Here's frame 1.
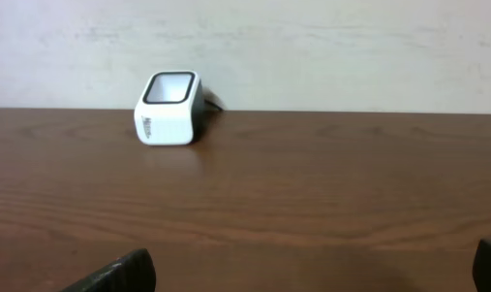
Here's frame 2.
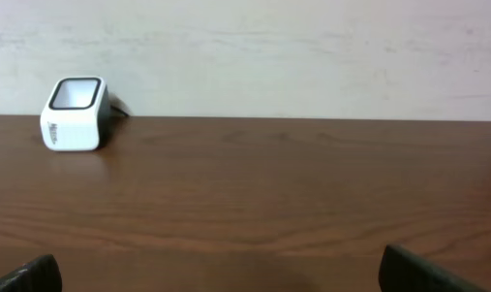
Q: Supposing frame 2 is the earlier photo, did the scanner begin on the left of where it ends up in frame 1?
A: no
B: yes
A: B
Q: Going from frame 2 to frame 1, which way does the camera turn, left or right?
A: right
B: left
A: B
